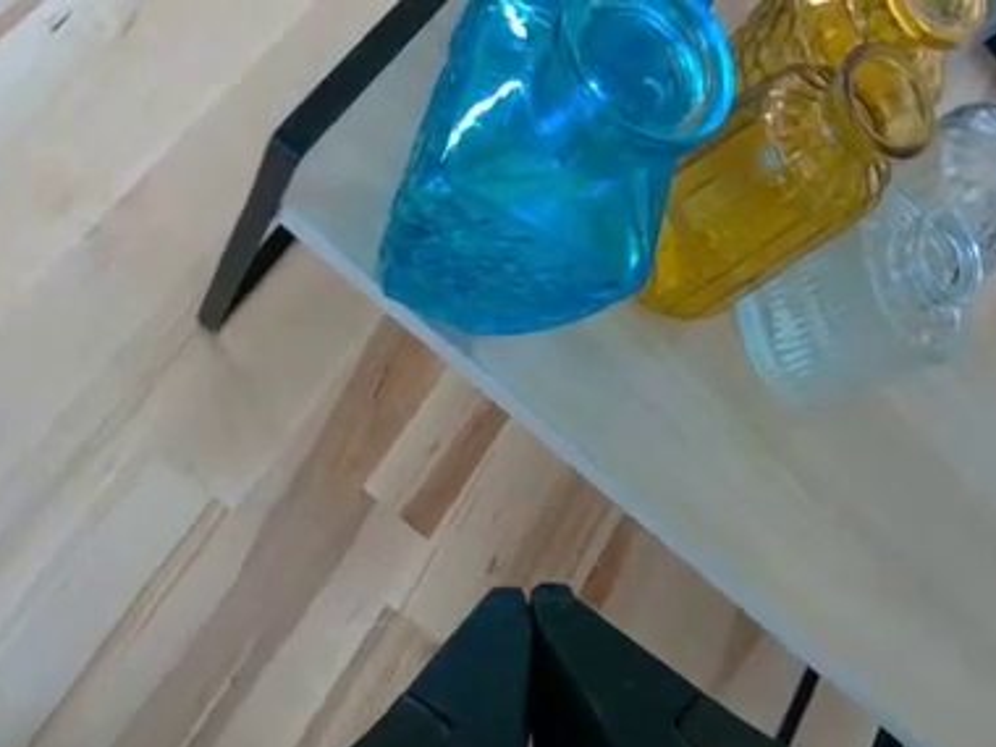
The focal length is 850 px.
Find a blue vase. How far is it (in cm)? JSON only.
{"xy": [588, 82], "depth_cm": 19.4}
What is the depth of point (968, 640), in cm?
37.8
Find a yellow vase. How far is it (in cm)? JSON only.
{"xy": [779, 184], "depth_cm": 26.5}
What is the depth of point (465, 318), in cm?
27.9
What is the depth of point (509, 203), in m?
0.216
